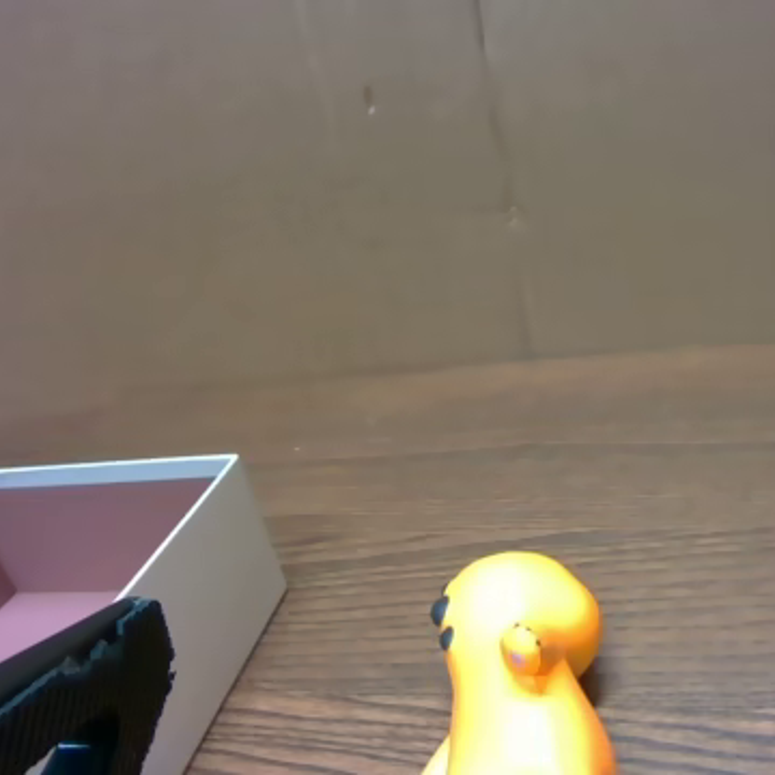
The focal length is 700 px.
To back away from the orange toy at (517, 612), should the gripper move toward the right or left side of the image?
left
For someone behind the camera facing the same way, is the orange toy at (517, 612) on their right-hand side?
yes
